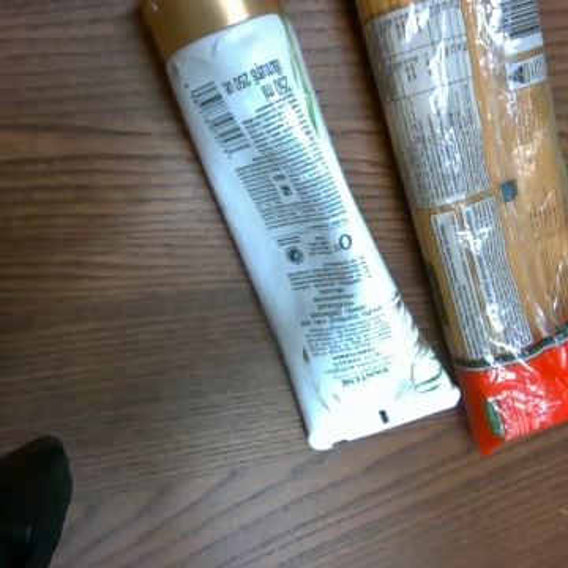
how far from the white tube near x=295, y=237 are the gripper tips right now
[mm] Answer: 120 millimeters.
